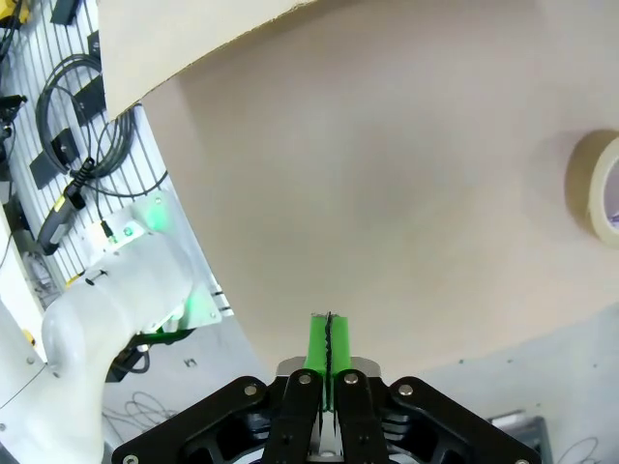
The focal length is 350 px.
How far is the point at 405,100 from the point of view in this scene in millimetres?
291

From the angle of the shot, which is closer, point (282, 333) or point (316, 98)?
point (316, 98)

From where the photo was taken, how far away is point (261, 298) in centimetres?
40.8

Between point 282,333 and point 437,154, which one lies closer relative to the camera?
point 437,154

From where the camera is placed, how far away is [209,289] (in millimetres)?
508

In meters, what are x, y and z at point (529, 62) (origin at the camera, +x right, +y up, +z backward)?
(0.207, 0.163, -0.242)

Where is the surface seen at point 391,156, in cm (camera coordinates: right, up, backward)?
(8.3, 8.0, -31.3)

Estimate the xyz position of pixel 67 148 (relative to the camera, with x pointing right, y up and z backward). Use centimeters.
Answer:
(-38.3, 15.4, -47.6)

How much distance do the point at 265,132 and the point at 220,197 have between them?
8.9 centimetres

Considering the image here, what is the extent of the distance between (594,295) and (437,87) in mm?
286

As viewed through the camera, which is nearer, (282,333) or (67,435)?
(67,435)

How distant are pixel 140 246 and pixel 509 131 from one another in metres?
0.449

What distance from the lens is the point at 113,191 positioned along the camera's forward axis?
49.1 cm

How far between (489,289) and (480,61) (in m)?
0.225

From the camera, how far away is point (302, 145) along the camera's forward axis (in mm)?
332

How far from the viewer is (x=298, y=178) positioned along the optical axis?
13.57 inches

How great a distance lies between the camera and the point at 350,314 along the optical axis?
38.4 centimetres

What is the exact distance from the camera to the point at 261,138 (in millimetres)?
340

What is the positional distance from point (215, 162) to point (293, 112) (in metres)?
0.101

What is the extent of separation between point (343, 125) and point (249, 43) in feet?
0.411

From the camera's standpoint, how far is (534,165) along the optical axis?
0.903 feet
